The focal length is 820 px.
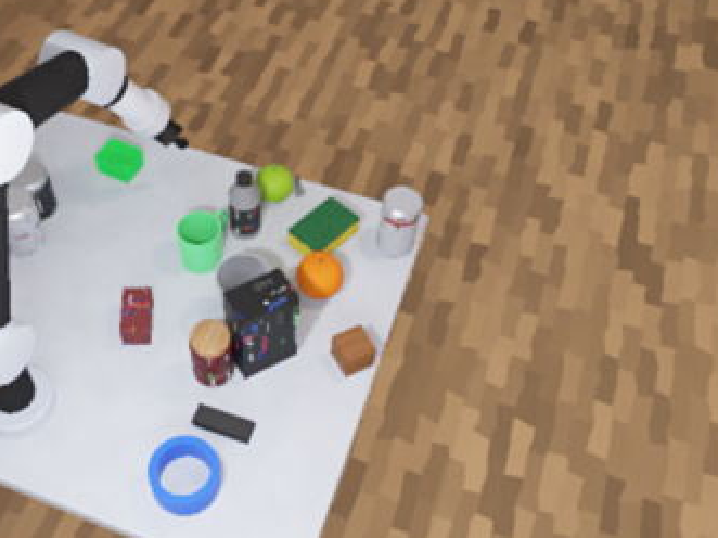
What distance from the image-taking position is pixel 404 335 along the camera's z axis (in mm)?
2177

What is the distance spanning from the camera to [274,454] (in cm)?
122.3

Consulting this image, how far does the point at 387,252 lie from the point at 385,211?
3.81 inches

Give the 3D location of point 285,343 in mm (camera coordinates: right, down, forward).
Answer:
(-114, 116, 1273)

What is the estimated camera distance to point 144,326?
1.279 m

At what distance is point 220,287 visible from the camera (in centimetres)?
129.9

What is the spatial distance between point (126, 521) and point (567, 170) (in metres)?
1.841

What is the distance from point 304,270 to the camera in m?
1.345

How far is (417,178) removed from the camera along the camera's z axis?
8.222 feet

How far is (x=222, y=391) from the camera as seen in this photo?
1274 millimetres

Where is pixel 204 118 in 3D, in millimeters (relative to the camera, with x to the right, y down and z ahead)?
(-494, -485, 2590)

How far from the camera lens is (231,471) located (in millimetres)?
1201

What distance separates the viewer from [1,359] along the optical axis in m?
1.040

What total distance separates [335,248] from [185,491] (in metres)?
0.493

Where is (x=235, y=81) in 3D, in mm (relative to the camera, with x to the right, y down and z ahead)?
(-412, -629, 2704)
